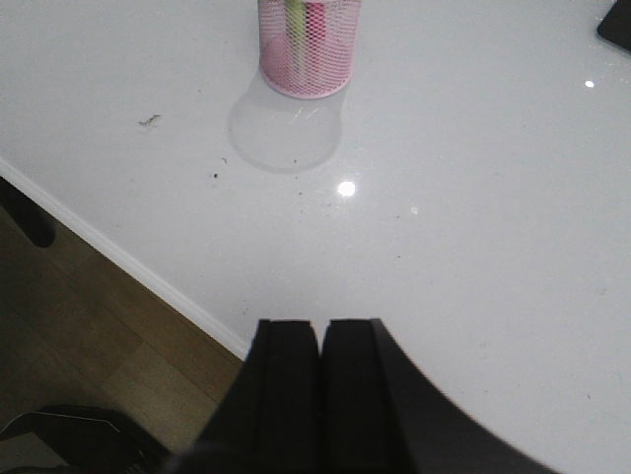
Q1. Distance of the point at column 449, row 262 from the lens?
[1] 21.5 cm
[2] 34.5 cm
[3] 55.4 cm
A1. 2

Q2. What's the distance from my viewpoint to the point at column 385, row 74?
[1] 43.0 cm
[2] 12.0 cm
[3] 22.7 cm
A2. 1

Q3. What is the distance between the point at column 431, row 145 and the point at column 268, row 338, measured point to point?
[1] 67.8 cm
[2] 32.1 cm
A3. 2

